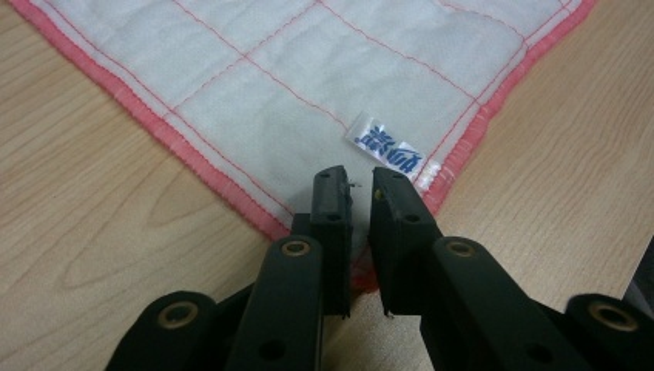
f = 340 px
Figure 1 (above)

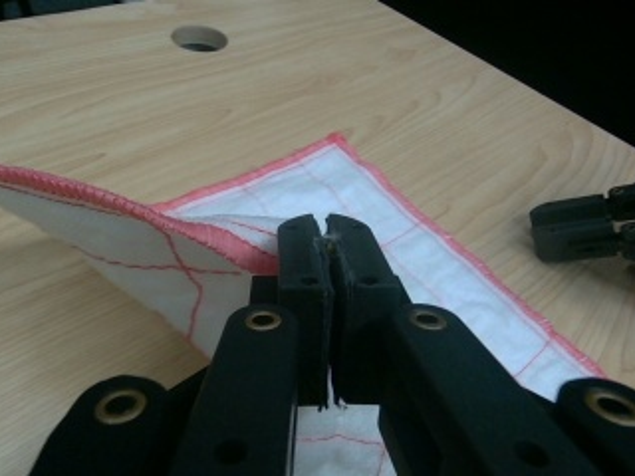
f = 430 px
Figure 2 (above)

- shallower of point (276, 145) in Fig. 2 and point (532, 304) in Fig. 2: Point (532, 304) in Fig. 2
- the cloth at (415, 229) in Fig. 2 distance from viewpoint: 0.269 metres
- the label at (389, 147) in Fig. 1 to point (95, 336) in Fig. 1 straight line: 0.110 metres
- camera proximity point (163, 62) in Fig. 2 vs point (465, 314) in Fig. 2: Point (465, 314) in Fig. 2
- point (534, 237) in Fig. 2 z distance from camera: 0.273 metres
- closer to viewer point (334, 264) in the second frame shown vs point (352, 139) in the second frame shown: Point (334, 264) in the second frame shown
